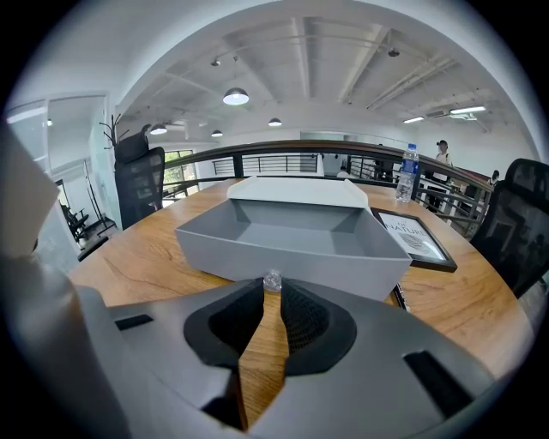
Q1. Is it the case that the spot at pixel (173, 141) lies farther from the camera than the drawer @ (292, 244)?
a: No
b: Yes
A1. b: Yes

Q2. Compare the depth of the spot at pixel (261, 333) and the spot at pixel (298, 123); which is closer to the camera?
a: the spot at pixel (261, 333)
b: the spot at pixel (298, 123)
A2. a: the spot at pixel (261, 333)

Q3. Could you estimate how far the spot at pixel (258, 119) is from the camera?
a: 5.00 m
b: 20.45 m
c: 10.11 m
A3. a: 5.00 m

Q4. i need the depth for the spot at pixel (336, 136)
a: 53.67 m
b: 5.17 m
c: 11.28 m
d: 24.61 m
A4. b: 5.17 m

